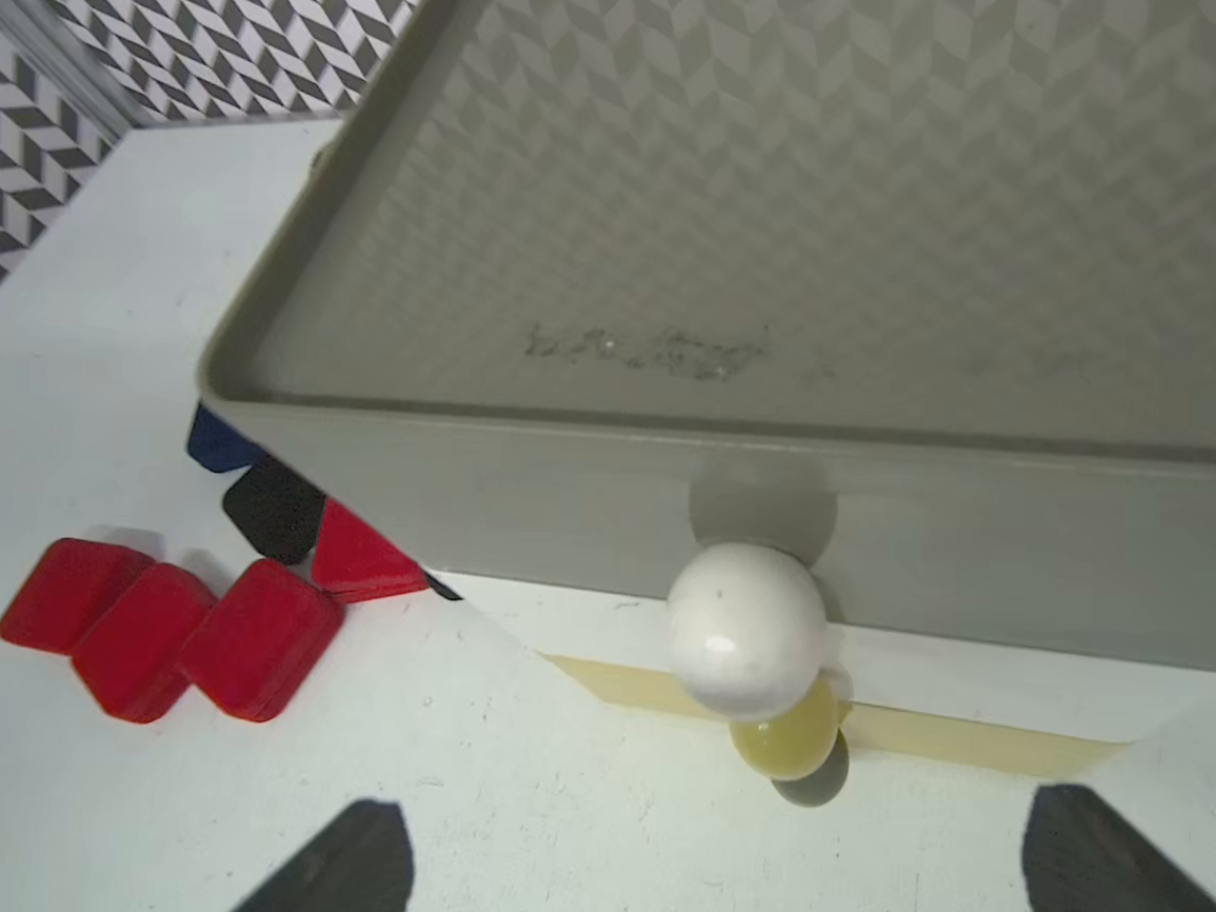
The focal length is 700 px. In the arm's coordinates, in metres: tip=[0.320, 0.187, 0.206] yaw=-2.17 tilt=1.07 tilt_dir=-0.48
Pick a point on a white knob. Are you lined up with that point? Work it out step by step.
White knob: at (749, 629)
Where the gripper would land if lowered vertically: (801, 887)
Gap right in the image ≈ 0.006 m (measured parallel to the ground, though from here the point appears left of the landing spot)
Gap up in the image ≈ 0.027 m
Image right, in the arm's axes = (cos(yaw), sin(yaw)) = (cos(-2.17), sin(-2.17)) = (-0.564, -0.826)
Image up, in the arm's axes = (-sin(yaw), cos(yaw)) = (0.826, -0.564)
Move = gap right × image right + gap up × image up = 0.006 × (-0.564, -0.826) + 0.027 × (0.826, -0.564) = (0.019, -0.020) m
Target = tip + move = (0.320, 0.187) + (0.019, -0.020) = (0.339, 0.167) m
Length of the move = √(0.019² + (-0.020)²) = 0.028 m
Lined up (within 0.02 m)? 0.028 ≥ 0.02, so no
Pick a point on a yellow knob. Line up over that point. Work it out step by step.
Yellow knob: at (785, 739)
Where the gripper would land if lowered vertically: (801, 887)
Gap right in the image ≈ 0.006 m (measured parallel to the ground, though from here the point appears left of the landing spot)
Gap up in the image ≈ 0.026 m
Image right, in the arm's axes = (cos(yaw), sin(yaw)) = (cos(-2.17), sin(-2.17)) = (-0.564, -0.826)
Image up, in the arm's axes = (-sin(yaw), cos(yaw)) = (0.826, -0.564)
Move = gap right × image right + gap up × image up = 0.006 × (-0.564, -0.826) + 0.026 × (0.826, -0.564) = (0.018, -0.020) m
Target = tip + move = (0.320, 0.187) + (0.018, -0.020) = (0.338, 0.167) m
Length of the move = √(0.018² + (-0.020)²) = 0.027 m
Already lined up (within 0.02 m)? 0.027 ≥ 0.02, so no
